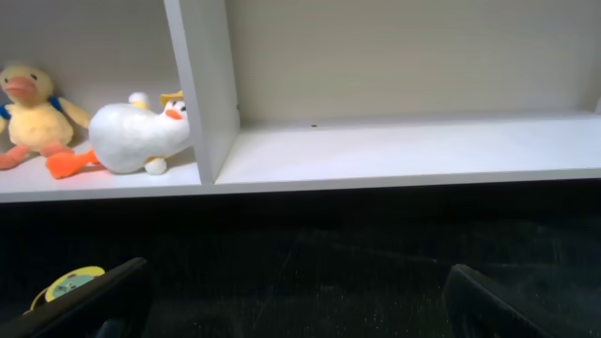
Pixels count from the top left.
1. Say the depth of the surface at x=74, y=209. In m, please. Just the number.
0.449
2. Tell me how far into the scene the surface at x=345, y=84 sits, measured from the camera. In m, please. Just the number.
0.441
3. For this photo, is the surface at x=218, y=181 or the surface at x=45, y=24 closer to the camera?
surface at x=218, y=181
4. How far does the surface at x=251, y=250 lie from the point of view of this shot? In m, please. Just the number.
0.355
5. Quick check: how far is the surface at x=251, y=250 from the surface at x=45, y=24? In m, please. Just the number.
0.384
